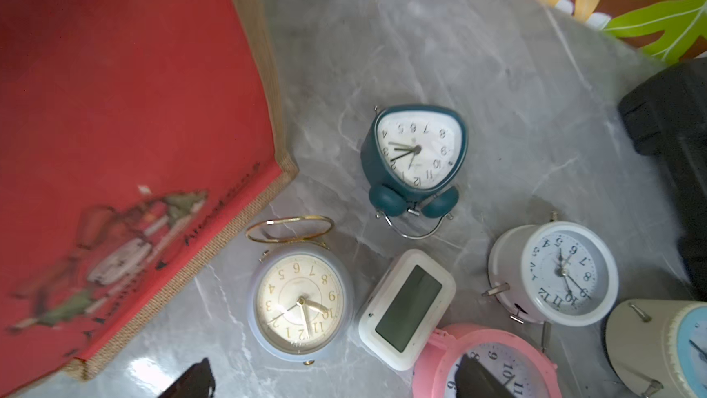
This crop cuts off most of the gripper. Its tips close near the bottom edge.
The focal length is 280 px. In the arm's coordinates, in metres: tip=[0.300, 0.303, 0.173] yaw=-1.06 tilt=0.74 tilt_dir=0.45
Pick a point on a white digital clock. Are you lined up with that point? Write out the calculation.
White digital clock: pixel (405, 309)
Where the gripper would land if it went straight down: (320, 339)
Offset right in the image ≈ 0.071 m
Offset up in the image ≈ 0.021 m
Image right, in the arm's axes = (cos(yaw), sin(yaw)) = (cos(-1.06), sin(-1.06)) = (0.489, -0.872)
Image up, in the arm's axes = (-sin(yaw), cos(yaw)) = (0.872, 0.489)
Move = offset right * image right + offset up * image up = 0.071 * (0.489, -0.872) + 0.021 * (0.872, 0.489) = (0.053, -0.052) m
New position = tip + move = (0.300, 0.303) + (0.053, -0.052) = (0.353, 0.251) m
Length of the move = sqrt(0.053^2 + (-0.052)^2) = 0.074 m
Lined up (within 0.02 m)? 0.074 >= 0.02, so no
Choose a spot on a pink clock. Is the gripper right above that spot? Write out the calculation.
Pink clock: pixel (429, 372)
Where the gripper would land if it went straight down: (320, 339)
Offset right in the image ≈ 0.088 m
Offset up in the image ≈ -0.024 m
Image right, in the arm's axes = (cos(yaw), sin(yaw)) = (cos(-1.06), sin(-1.06)) = (0.489, -0.872)
Image up, in the arm's axes = (-sin(yaw), cos(yaw)) = (0.872, 0.489)
Move = offset right * image right + offset up * image up = 0.088 * (0.489, -0.872) + (-0.024) * (0.872, 0.489) = (0.022, -0.088) m
New position = tip + move = (0.300, 0.303) + (0.022, -0.088) = (0.322, 0.215) m
Length of the move = sqrt(0.022^2 + (-0.088)^2) = 0.091 m
Lined up (within 0.02 m)? 0.091 >= 0.02, so no
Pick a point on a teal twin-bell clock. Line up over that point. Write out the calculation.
Teal twin-bell clock: pixel (414, 154)
Where the gripper would land if it went straight down: (320, 339)
Offset right in the image ≈ 0.083 m
Offset up in the image ≈ 0.146 m
Image right, in the arm's axes = (cos(yaw), sin(yaw)) = (cos(-1.06), sin(-1.06)) = (0.489, -0.872)
Image up, in the arm's axes = (-sin(yaw), cos(yaw)) = (0.872, 0.489)
Move = offset right * image right + offset up * image up = 0.083 * (0.489, -0.872) + 0.146 * (0.872, 0.489) = (0.168, -0.001) m
New position = tip + move = (0.300, 0.303) + (0.168, -0.001) = (0.468, 0.302) m
Length of the move = sqrt(0.168^2 + (-0.001)^2) = 0.168 m
Already lined up (within 0.02 m)? 0.168 >= 0.02, so no
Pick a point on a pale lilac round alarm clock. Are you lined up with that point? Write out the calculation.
Pale lilac round alarm clock: pixel (300, 304)
Where the gripper would land if it went straight down: (320, 339)
Offset right in the image ≈ -0.016 m
Offset up in the image ≈ 0.024 m
Image right, in the arm's axes = (cos(yaw), sin(yaw)) = (cos(-1.06), sin(-1.06)) = (0.489, -0.872)
Image up, in the arm's axes = (-sin(yaw), cos(yaw)) = (0.872, 0.489)
Move = offset right * image right + offset up * image up = -0.016 * (0.489, -0.872) + 0.024 * (0.872, 0.489) = (0.013, 0.026) m
New position = tip + move = (0.300, 0.303) + (0.013, 0.026) = (0.313, 0.329) m
Length of the move = sqrt(0.013^2 + 0.026^2) = 0.029 m
Lined up (within 0.02 m)? 0.029 >= 0.02, so no
